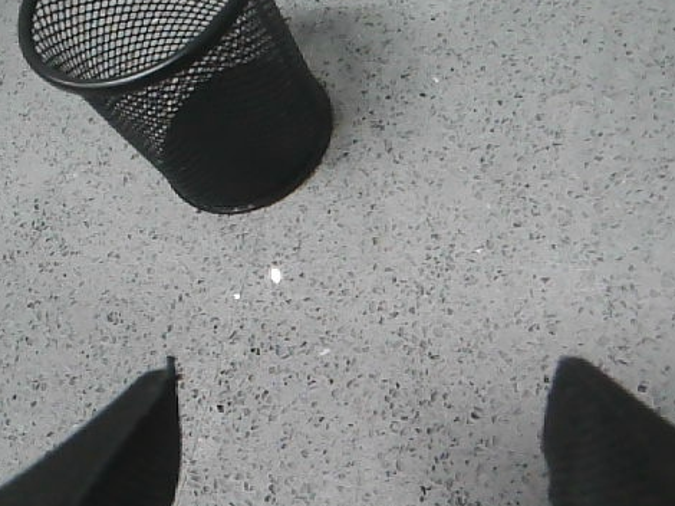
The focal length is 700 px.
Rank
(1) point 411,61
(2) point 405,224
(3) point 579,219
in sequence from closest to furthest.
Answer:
1. (3) point 579,219
2. (2) point 405,224
3. (1) point 411,61

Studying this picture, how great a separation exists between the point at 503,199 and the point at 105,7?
175 mm

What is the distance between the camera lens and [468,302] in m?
0.26

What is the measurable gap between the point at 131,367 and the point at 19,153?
0.469 feet

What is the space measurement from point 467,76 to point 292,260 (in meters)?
0.11

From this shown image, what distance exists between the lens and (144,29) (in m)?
0.29

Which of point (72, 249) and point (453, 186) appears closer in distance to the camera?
point (453, 186)

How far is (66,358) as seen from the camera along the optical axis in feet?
1.00

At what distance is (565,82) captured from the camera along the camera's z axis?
28.9cm

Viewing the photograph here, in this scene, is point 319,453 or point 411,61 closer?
point 319,453

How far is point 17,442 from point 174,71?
169mm

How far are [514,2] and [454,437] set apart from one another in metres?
0.20

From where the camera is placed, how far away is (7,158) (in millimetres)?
365

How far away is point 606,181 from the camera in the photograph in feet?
0.87

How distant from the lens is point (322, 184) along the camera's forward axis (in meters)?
0.30

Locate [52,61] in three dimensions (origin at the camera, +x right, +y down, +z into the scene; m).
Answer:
(-0.100, -0.067, 0.250)

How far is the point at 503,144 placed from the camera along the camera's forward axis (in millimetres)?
285

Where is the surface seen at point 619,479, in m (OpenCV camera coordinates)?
(0.035, 0.028, 0.087)

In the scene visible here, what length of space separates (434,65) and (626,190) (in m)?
0.10

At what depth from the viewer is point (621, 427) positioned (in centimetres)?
8.8

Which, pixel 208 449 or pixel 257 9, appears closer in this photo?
pixel 257 9

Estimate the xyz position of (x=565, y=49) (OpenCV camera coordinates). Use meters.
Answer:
(0.098, -0.087, 0.296)

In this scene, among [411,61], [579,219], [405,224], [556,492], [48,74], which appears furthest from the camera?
[411,61]
